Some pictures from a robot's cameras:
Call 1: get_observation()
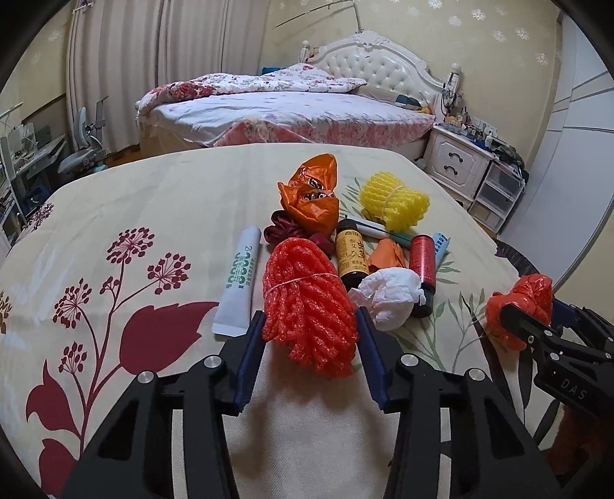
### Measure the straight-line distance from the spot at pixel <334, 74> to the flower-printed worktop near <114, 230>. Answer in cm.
roughly 275.7 centimetres

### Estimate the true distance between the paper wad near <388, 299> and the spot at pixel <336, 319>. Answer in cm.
roughly 4.2 centimetres

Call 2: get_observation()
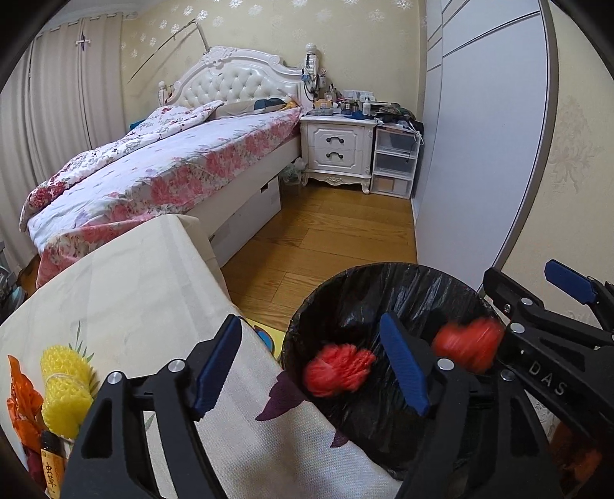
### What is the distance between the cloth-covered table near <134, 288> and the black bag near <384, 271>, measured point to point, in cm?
roughly 30.7 centimetres

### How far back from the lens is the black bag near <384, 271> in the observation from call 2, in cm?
roughly 31.4 centimetres

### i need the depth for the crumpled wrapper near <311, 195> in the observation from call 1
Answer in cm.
roughly 20.0 centimetres

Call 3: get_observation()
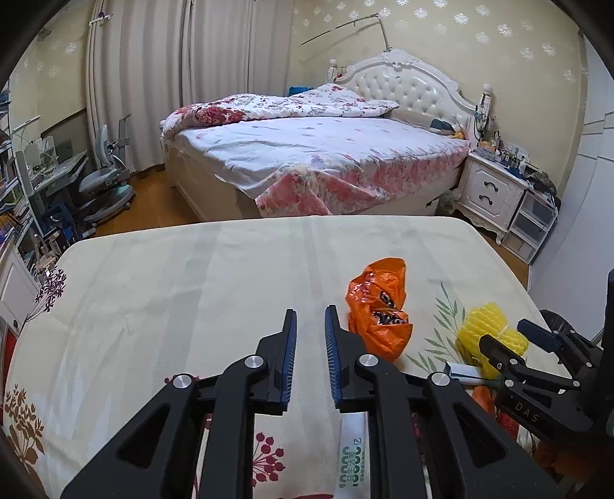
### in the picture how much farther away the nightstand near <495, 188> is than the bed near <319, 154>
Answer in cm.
roughly 69.3 centimetres

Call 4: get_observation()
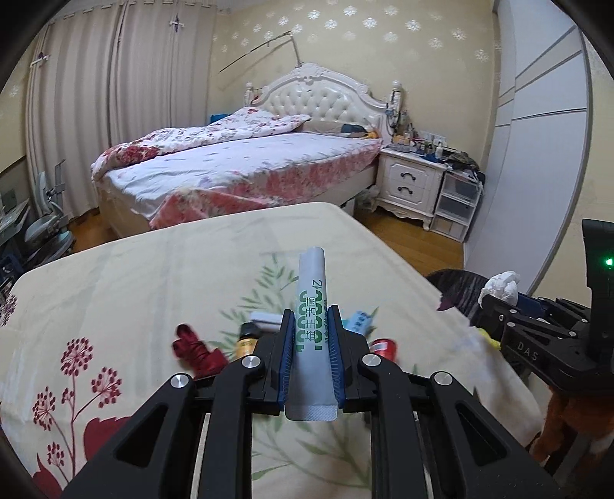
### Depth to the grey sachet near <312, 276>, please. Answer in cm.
roughly 13.1 centimetres

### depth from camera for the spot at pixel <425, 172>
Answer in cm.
roughly 156.3 centimetres

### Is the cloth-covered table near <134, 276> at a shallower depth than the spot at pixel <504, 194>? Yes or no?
yes

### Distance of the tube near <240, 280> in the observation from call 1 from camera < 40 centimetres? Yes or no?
yes

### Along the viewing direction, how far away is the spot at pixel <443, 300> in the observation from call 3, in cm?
roughly 23.5 centimetres

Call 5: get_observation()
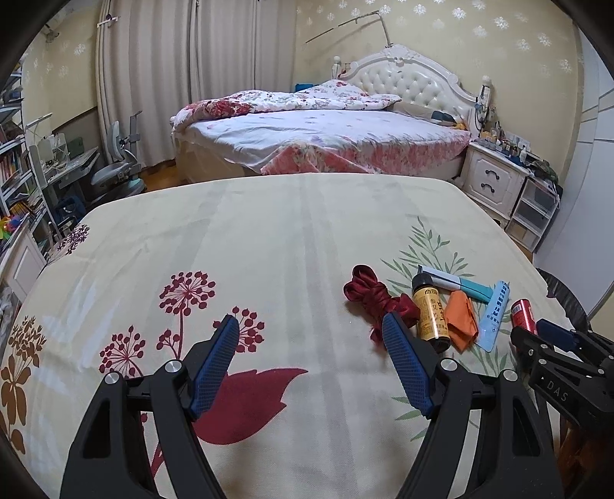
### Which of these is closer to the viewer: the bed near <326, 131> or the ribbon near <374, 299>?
the ribbon

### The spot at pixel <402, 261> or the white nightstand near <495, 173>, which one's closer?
the spot at pixel <402, 261>

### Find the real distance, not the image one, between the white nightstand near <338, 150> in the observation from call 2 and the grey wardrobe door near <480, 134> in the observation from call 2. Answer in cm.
roughly 122.1 centimetres

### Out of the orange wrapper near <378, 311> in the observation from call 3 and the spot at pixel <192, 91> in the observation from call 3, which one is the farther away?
the spot at pixel <192, 91> in the observation from call 3

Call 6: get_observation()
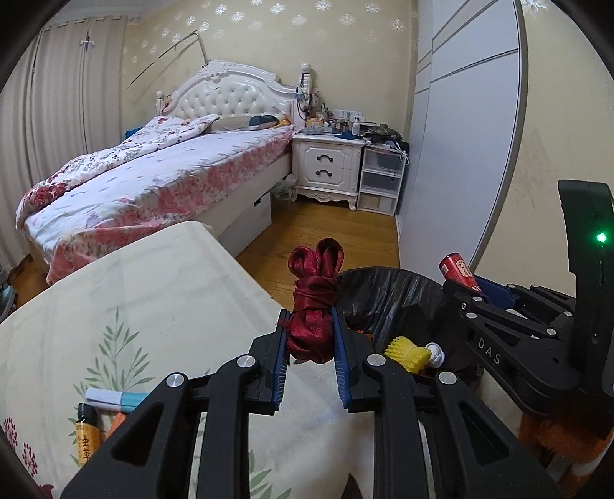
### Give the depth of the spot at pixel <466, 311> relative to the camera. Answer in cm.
roughly 12.7 centimetres

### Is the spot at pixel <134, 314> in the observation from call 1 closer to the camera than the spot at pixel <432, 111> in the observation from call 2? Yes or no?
yes

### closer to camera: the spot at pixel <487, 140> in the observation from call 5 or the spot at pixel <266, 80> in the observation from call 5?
the spot at pixel <487, 140> in the observation from call 5

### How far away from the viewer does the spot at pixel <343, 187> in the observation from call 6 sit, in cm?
roughly 176.2 centimetres

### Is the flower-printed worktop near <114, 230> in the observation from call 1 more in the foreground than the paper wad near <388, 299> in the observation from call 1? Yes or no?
no

